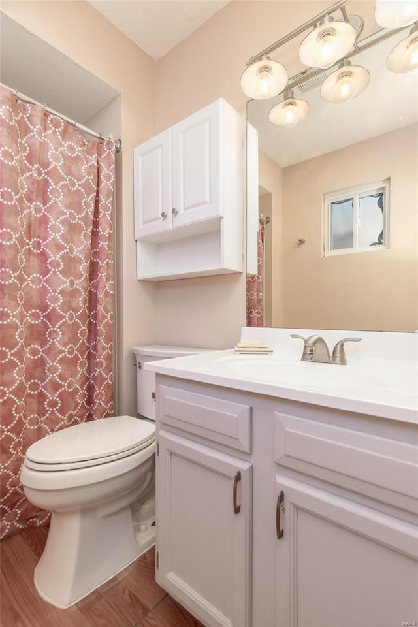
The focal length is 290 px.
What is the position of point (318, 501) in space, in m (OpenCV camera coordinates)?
(0.24, 0.41, 0.63)

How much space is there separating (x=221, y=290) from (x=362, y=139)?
865 millimetres

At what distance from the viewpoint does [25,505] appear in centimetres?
137

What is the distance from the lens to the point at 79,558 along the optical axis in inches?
41.6

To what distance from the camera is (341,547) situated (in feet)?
2.00

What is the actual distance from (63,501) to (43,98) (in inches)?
86.1

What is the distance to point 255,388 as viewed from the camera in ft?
2.34

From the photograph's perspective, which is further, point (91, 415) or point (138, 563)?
point (91, 415)

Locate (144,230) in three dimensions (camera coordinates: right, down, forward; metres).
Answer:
(-0.37, -0.47, 1.65)

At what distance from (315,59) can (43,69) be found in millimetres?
1388

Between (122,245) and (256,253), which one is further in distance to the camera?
(122,245)

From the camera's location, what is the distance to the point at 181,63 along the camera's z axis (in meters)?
1.71

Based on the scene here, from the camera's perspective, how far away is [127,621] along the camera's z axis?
956mm

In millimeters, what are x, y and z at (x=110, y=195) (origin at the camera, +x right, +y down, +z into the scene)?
(-558, -669, 1647)

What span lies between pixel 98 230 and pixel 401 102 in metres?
1.46

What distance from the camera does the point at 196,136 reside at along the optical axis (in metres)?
1.38

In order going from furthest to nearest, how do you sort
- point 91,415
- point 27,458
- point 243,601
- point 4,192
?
point 91,415 → point 4,192 → point 27,458 → point 243,601

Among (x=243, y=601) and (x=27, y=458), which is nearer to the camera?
(x=243, y=601)

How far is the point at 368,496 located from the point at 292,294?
0.84 metres

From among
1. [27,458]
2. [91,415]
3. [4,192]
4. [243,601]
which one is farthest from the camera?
[91,415]

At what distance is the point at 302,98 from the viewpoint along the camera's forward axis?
123 cm

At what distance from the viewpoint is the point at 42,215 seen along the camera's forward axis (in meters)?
1.44

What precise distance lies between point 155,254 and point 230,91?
944 millimetres
